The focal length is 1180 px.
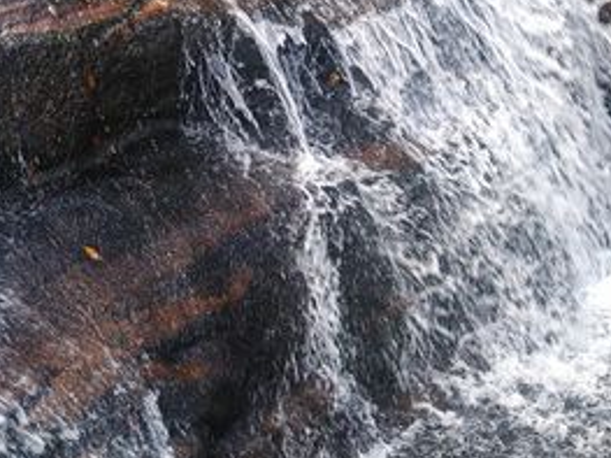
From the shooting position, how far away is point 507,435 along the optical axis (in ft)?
15.4

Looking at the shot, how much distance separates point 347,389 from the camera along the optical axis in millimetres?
4645

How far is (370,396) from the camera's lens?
15.4 feet

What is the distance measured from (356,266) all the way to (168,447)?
113cm

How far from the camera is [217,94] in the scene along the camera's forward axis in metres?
4.95

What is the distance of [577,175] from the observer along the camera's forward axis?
19.0 ft

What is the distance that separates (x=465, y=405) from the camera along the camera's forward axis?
4835 mm

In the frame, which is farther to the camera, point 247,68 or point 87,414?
point 247,68

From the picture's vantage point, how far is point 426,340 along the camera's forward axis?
4.93 meters

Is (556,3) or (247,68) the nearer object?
(247,68)

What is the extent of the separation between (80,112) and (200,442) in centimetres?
137

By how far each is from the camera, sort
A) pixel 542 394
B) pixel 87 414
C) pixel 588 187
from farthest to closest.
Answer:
pixel 588 187 → pixel 542 394 → pixel 87 414

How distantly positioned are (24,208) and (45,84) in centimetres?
49

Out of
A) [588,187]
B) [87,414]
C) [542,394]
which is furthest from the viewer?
[588,187]

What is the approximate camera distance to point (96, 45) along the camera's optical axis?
182 inches

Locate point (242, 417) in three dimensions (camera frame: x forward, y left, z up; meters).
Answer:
(4.35, 0.23, -0.68)

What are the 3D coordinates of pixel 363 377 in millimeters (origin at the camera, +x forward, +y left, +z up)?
(4702, -215, -569)

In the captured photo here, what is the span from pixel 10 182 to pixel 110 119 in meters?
0.50

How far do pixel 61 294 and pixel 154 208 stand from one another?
0.55 metres

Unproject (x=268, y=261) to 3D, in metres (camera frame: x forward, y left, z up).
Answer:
(4.57, 0.15, -0.12)

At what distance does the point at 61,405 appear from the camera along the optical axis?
13.0 ft

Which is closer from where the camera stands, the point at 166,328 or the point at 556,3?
the point at 166,328

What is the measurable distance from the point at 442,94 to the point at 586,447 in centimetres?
173
